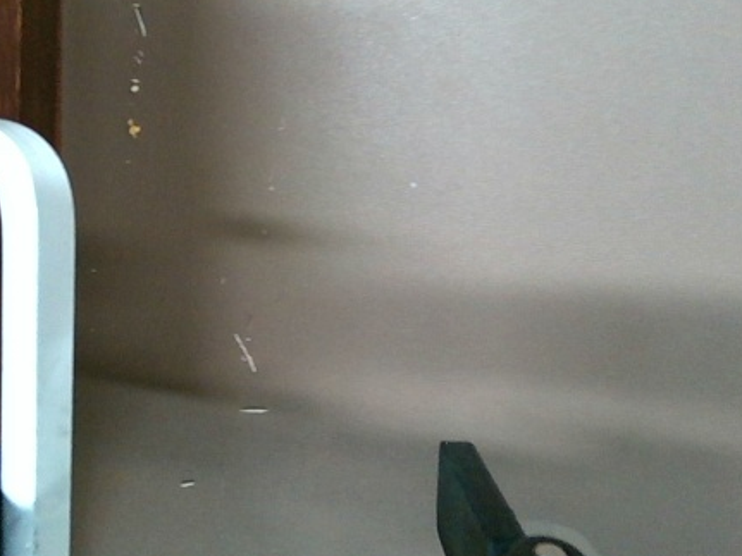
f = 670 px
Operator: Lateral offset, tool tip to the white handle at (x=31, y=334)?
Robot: I'd say 3.6 cm left.
